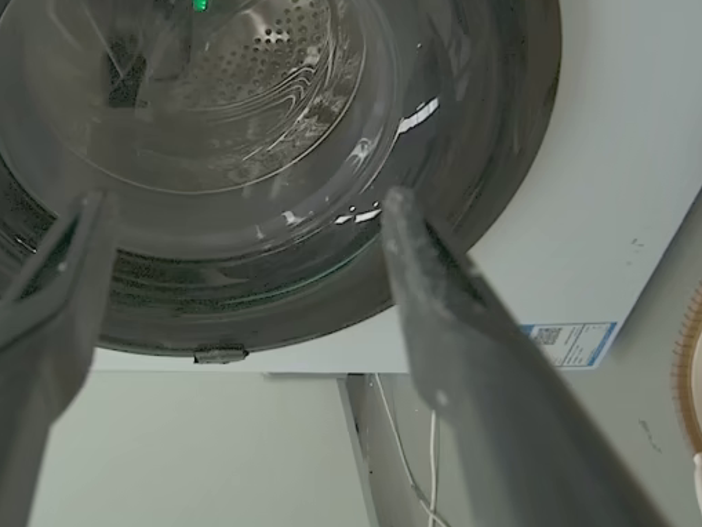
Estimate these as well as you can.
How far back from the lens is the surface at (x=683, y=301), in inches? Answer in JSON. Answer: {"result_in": 28.7}
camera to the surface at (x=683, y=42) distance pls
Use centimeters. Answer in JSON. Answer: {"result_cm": 57.9}
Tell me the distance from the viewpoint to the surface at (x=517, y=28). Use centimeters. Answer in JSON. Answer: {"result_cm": 46.8}
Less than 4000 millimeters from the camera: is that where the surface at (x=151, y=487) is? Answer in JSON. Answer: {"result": true}
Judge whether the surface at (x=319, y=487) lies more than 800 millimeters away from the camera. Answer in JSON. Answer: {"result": true}
